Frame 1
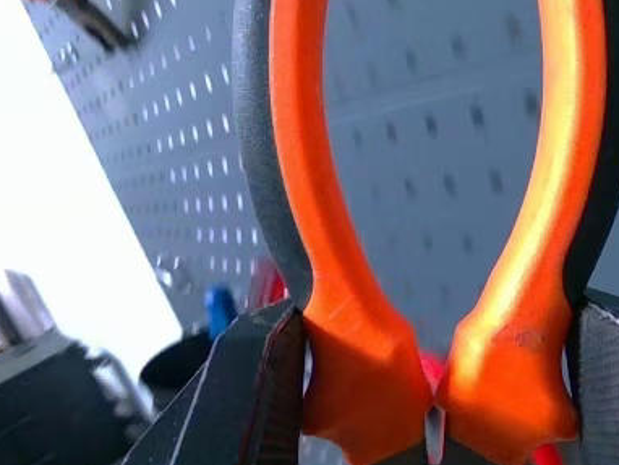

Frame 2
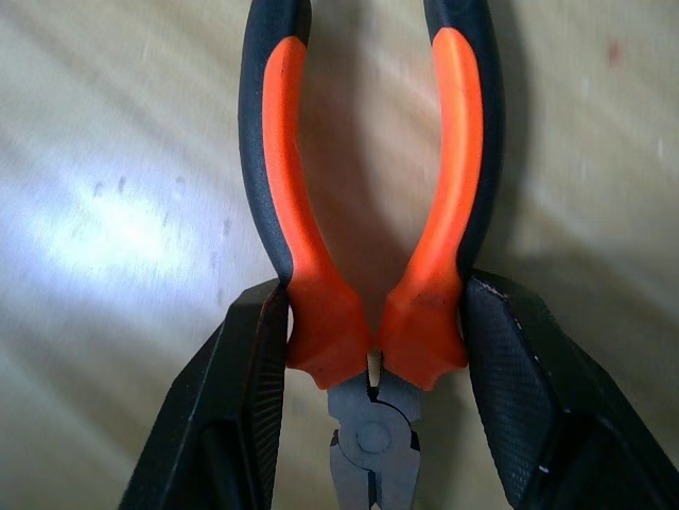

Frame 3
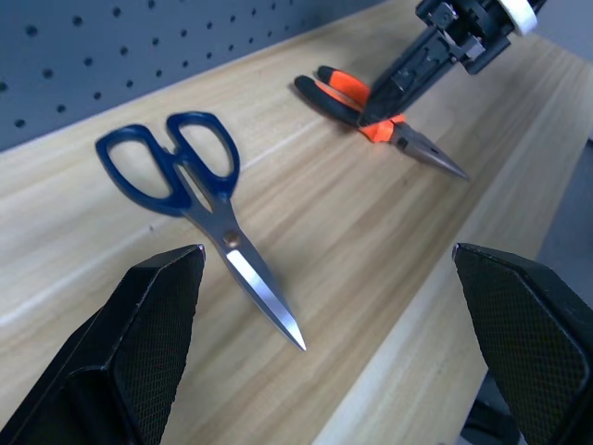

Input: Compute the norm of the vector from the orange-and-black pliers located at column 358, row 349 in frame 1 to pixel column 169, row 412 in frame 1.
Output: around 2.9cm
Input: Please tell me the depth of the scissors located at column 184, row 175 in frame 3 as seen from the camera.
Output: around 23.2cm
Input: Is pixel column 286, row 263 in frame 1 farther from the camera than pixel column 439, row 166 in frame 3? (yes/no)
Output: no
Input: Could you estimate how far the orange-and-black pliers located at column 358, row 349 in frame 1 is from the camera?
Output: around 8.9cm
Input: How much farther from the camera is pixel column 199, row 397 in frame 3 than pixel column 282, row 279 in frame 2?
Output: 6.9cm
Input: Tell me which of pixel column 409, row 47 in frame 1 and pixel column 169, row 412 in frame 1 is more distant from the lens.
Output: pixel column 409, row 47 in frame 1
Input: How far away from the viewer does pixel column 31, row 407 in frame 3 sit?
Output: around 5.5cm
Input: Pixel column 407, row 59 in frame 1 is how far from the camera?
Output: around 26.4cm
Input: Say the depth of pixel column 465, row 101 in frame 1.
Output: around 24.9cm
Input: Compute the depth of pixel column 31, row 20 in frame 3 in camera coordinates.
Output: around 18.5cm
